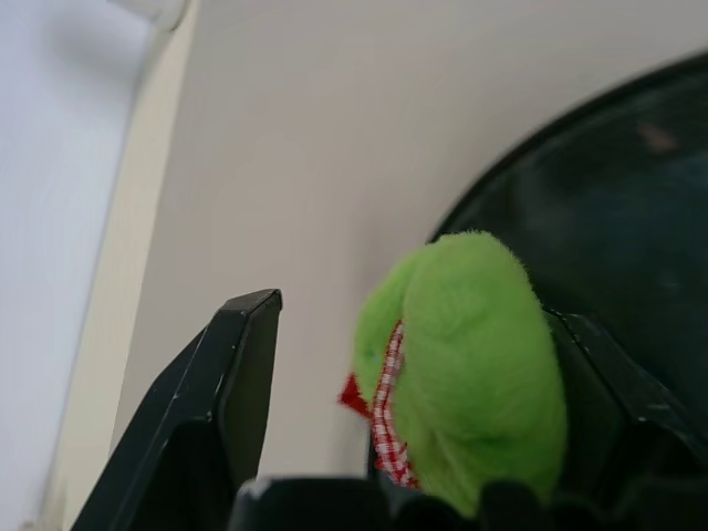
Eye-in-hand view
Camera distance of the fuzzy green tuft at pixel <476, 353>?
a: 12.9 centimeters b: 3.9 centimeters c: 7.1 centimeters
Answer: c
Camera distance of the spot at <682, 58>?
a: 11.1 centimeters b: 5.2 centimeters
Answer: a
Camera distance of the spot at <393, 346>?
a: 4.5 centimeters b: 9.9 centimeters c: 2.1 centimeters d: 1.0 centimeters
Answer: b
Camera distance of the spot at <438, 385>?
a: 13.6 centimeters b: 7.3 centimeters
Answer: b
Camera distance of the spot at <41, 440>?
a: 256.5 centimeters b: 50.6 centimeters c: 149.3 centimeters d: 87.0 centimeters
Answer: b
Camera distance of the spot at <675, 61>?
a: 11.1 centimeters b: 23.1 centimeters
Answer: a
